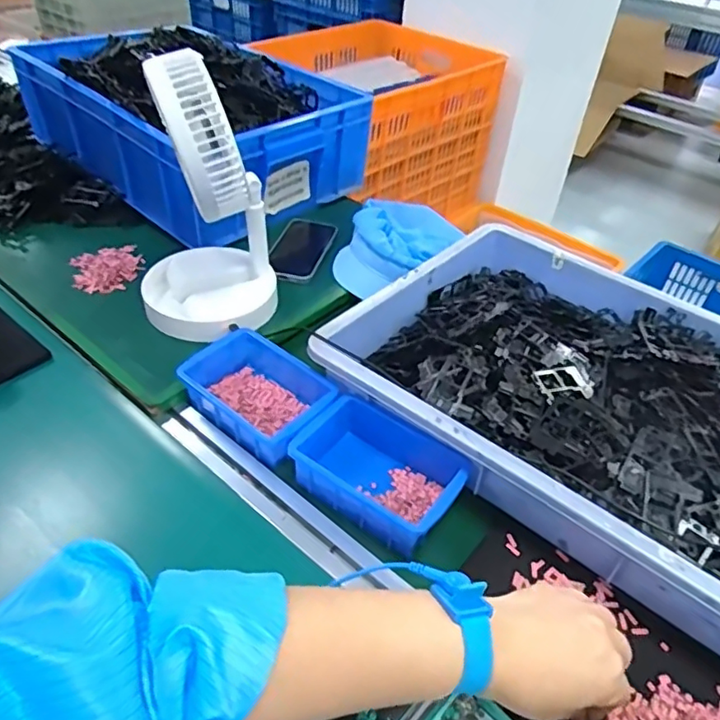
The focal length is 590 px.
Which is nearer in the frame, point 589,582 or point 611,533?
point 611,533

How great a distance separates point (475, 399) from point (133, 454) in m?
0.423

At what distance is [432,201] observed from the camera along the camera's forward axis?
4.889 ft

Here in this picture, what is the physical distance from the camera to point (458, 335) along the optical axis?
0.638 meters

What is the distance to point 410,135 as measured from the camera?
127.6 cm

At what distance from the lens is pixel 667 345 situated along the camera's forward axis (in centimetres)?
63.4

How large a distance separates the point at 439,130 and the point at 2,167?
88.3cm

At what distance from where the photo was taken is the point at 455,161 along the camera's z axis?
1448 millimetres

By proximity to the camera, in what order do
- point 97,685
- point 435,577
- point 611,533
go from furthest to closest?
point 611,533, point 435,577, point 97,685

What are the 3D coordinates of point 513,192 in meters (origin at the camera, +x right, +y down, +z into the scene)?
(0.505, -0.551, 1.927)

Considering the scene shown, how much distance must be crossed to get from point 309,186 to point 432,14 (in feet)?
3.015

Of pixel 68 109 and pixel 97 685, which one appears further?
pixel 68 109

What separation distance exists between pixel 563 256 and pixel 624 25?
2262mm

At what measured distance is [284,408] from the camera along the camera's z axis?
615 millimetres

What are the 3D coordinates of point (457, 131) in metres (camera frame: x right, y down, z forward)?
(0.231, -0.542, 1.390)

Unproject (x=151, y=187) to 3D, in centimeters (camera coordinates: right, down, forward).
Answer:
(-28.0, -23.2, 78.9)

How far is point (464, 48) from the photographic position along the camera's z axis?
4.853 feet

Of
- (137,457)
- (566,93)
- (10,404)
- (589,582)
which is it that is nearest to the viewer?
(589,582)

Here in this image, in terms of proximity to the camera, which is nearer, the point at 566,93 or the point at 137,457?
the point at 137,457

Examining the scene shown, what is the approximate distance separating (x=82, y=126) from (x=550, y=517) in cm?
80.3

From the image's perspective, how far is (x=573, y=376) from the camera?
0.596 meters

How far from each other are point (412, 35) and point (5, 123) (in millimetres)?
996

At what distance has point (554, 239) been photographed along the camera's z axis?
1482mm
